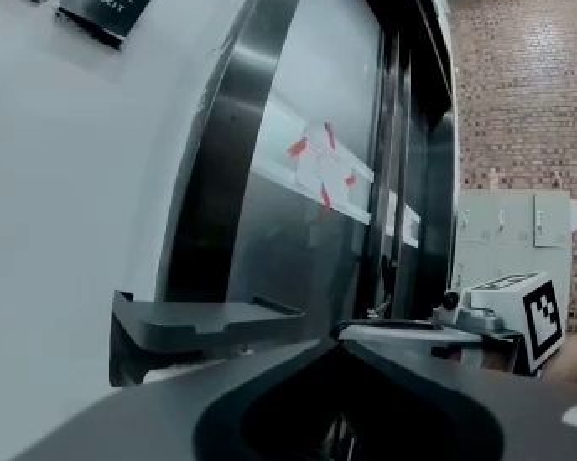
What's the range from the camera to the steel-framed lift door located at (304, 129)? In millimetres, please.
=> 747 millimetres
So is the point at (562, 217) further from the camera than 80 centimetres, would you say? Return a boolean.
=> true
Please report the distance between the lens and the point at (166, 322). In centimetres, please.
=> 16.3 centimetres
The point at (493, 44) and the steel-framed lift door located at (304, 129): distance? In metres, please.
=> 3.695 metres
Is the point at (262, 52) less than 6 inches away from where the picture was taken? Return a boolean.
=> false
